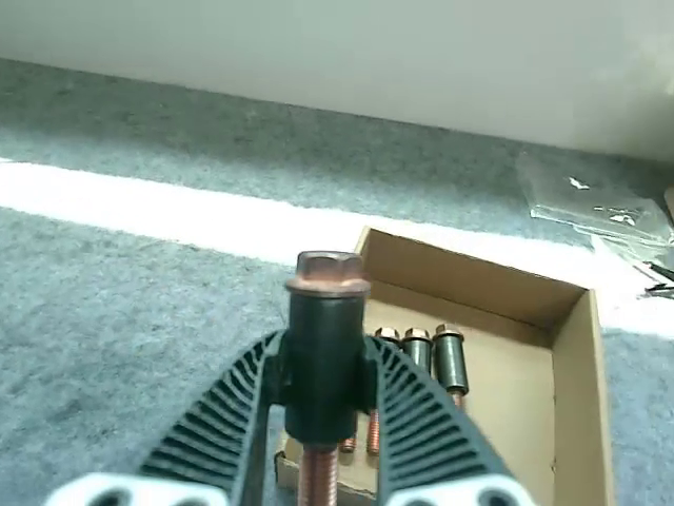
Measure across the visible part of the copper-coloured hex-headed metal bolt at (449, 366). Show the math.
Physical span ≈ 1.8 cm
Edge pixels: (435, 368), (465, 364)
Span in the image = √((465 - 435)² + (368 - 364)²) = 30 px
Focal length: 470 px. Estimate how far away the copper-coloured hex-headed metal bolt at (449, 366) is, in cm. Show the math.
Depth = focal length · physical span / span in the image = 470 · 1.8 / 30 = 28.2 cm
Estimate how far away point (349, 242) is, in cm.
36.5
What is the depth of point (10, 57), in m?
0.47
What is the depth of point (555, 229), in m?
0.40
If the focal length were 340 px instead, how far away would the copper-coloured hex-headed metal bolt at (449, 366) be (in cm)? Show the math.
Depth = focal length · physical span / span in the image = 340 · 1.8 / 30 = 20.4 cm
